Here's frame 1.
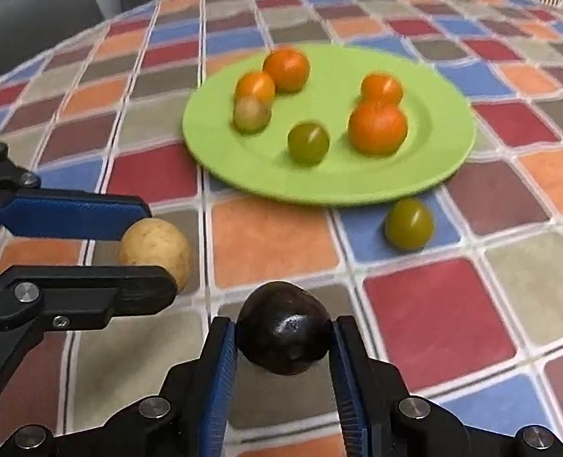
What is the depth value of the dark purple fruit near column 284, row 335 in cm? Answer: The distance between the camera and the dark purple fruit near column 284, row 335 comes out to 11.7 cm.
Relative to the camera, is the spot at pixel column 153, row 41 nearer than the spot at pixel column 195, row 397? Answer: Nope
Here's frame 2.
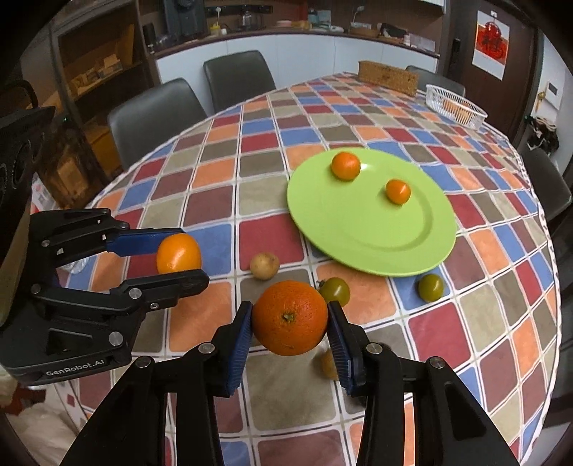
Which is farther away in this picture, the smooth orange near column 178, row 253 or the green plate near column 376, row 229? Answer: Between the smooth orange near column 178, row 253 and the green plate near column 376, row 229, the object deeper in the scene is the green plate.
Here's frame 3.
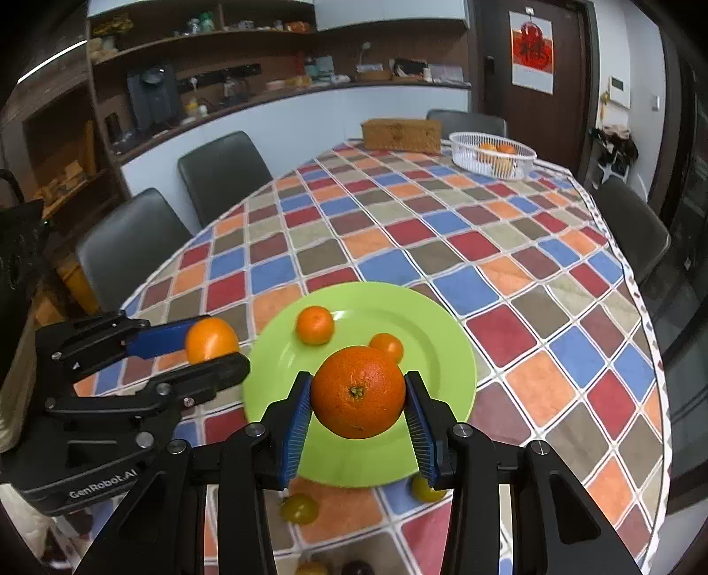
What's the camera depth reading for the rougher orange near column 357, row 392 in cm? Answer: The distance between the lens and the rougher orange near column 357, row 392 is 10.1 cm.
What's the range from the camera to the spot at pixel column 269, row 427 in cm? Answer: Measured from the camera, the spot at pixel column 269, row 427 is 8.0 cm away.
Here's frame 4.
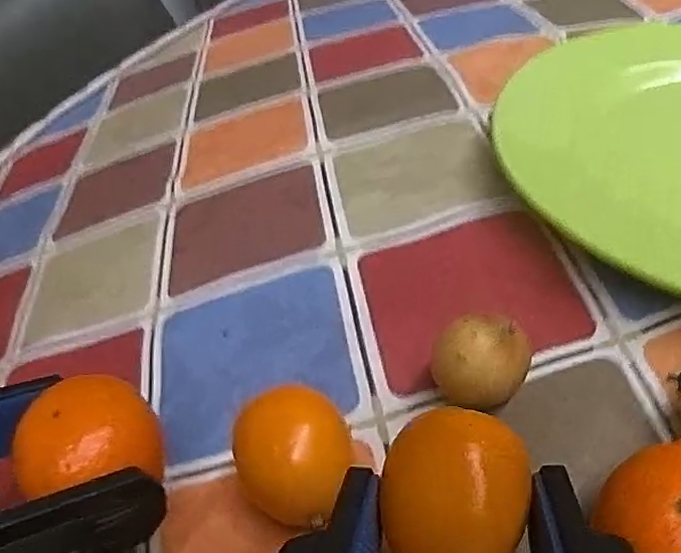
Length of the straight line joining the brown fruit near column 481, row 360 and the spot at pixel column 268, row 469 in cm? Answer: The distance of the brown fruit near column 481, row 360 from the spot at pixel column 268, row 469 is about 6.0 cm.
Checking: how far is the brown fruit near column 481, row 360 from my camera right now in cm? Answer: The z-distance from the camera to the brown fruit near column 481, row 360 is 15.4 cm.
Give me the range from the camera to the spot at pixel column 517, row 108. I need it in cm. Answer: Measured from the camera, the spot at pixel column 517, row 108 is 24.7 cm away.
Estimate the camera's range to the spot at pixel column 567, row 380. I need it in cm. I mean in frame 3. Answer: The spot at pixel column 567, row 380 lies at roughly 22.0 cm from the camera.
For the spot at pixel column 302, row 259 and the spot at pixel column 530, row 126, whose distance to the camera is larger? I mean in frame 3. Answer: When the spot at pixel column 302, row 259 and the spot at pixel column 530, row 126 are compared by camera distance, the farther is the spot at pixel column 530, row 126.
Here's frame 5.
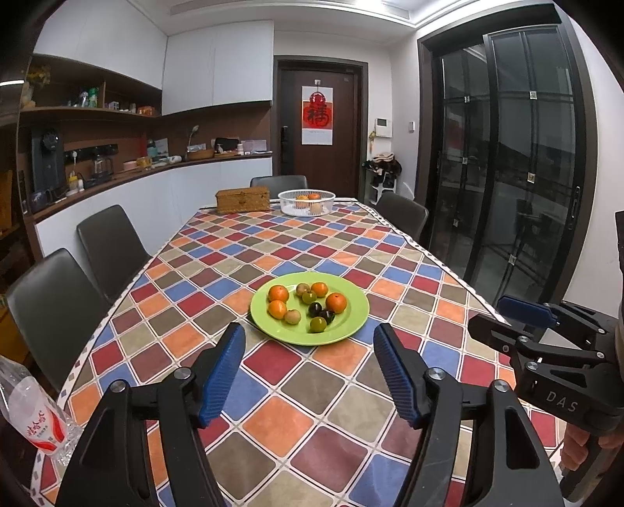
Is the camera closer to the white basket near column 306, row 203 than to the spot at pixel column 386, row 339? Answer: Nope
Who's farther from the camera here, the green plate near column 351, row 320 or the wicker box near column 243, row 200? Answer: Of the green plate near column 351, row 320 and the wicker box near column 243, row 200, the one farther from the camera is the wicker box.
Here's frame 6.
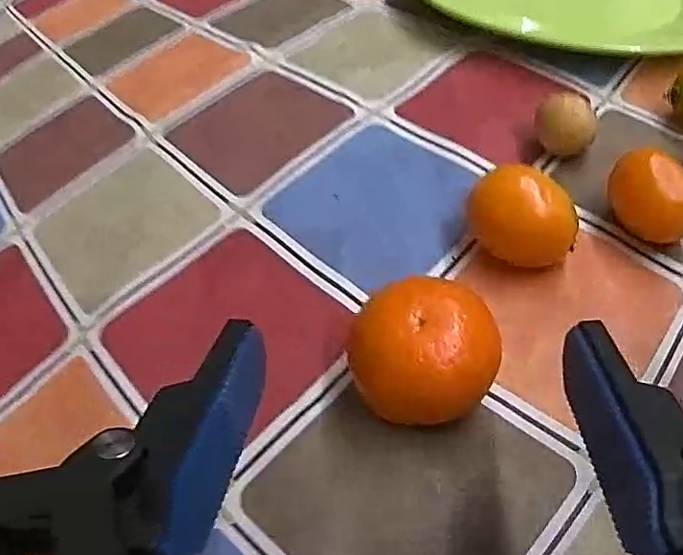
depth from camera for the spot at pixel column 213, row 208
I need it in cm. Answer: The spot at pixel column 213, row 208 sits 22.4 cm from the camera.
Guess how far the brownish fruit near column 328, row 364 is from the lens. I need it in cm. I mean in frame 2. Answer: The z-distance from the camera to the brownish fruit near column 328, row 364 is 14.8 cm.
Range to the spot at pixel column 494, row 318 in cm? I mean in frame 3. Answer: The range from the camera to the spot at pixel column 494, row 318 is 28.9 cm.
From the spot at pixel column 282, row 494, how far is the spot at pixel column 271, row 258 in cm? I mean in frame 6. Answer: The distance from the spot at pixel column 282, row 494 to the spot at pixel column 271, row 258 is 8.4 cm.
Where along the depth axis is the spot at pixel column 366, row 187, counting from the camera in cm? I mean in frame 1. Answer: Along the camera's viewing axis, the spot at pixel column 366, row 187 is 24.0 cm out.
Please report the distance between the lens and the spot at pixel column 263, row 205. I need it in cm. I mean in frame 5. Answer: Seen from the camera, the spot at pixel column 263, row 205 lies at a depth of 108.5 cm.
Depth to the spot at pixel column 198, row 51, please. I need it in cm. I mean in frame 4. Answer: Seen from the camera, the spot at pixel column 198, row 51 lies at a depth of 45.8 cm.
